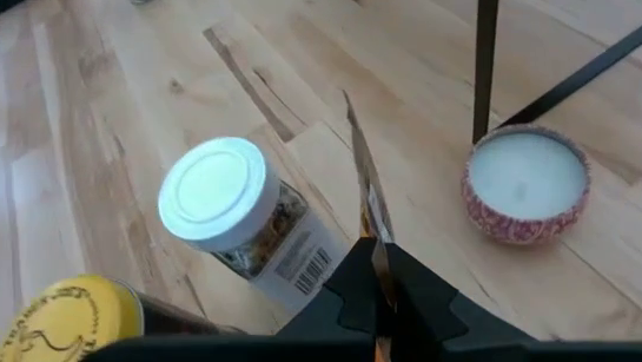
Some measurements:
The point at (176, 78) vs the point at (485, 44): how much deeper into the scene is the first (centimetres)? 20.4 centimetres more distance.
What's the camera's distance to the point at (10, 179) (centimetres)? 36.9 centimetres, roughly.
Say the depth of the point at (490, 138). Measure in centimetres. Approximately 20.1 centimetres.
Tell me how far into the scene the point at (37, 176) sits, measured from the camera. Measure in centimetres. Somewhere near 35.9 centimetres.
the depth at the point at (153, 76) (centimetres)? It's about 38.9 centimetres away.
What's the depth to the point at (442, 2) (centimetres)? Approximately 32.2 centimetres.
